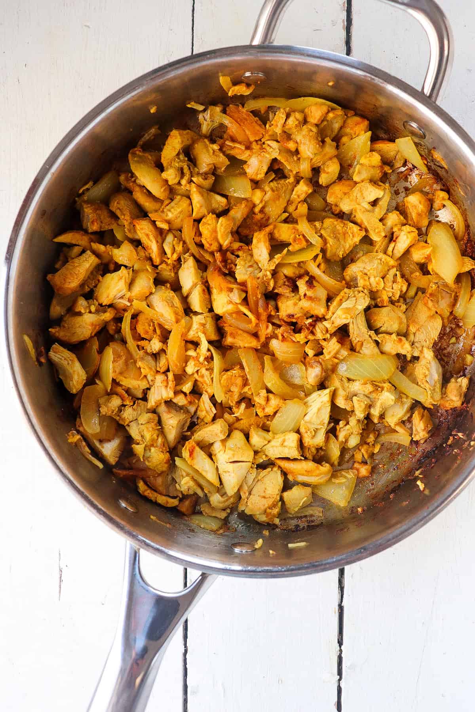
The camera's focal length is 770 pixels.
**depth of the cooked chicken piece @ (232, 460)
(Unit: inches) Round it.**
17 inches

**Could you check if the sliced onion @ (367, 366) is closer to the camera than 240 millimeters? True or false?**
False

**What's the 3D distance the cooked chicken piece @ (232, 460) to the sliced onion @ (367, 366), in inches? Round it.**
4 inches

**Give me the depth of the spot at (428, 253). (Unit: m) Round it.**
0.44 meters

